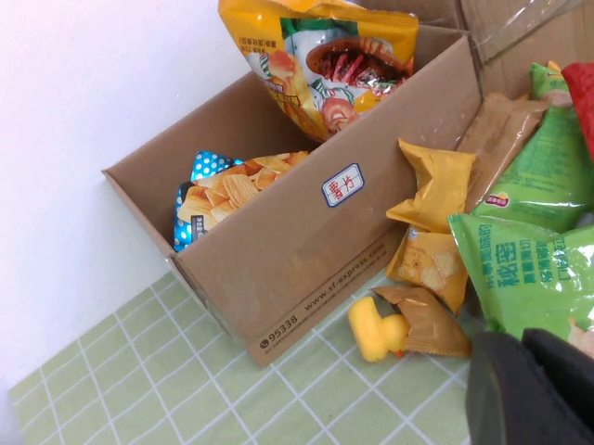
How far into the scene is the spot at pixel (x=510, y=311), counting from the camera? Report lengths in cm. 36.7 centimeters
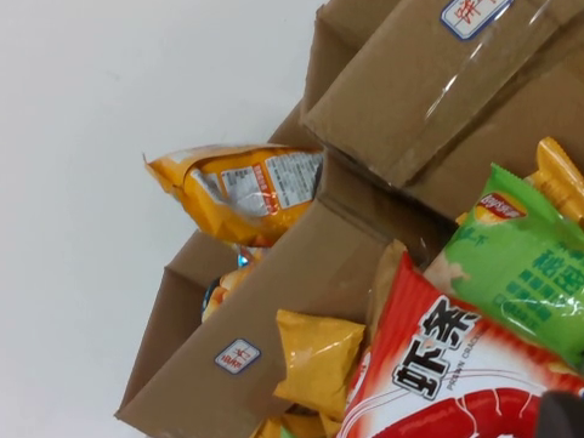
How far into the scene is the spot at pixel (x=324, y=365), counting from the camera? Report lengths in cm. 52.4 centimeters
